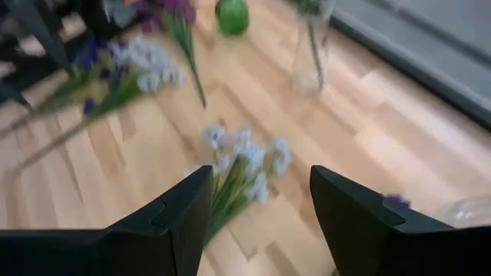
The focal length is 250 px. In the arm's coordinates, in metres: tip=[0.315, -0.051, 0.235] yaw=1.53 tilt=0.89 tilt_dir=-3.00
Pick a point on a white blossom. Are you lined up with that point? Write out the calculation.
White blossom: at (258, 194)
Where the gripper would land, going straight down: (294, 240)
Gap right in the picture ≈ -0.043 m
Gap up in the picture ≈ 0.059 m
Picture right, in the arm's axes = (cos(yaw), sin(yaw)) = (cos(1.53), sin(1.53)) = (0.041, 0.999)
Picture up, in the arm's axes = (-sin(yaw), cos(yaw)) = (-0.999, 0.041)
Move = gap right × picture right + gap up × picture up = -0.043 × (0.041, 0.999) + 0.059 × (-0.999, 0.041) = (-0.061, -0.041) m
New position = tip + move = (0.315, -0.051) + (-0.061, -0.041) = (0.254, -0.092) m
Distance to move = √((-0.061)² + (-0.041)²) = 0.073 m
Lined up (within 0.02 m)? 0.073 ≥ 0.02, so no
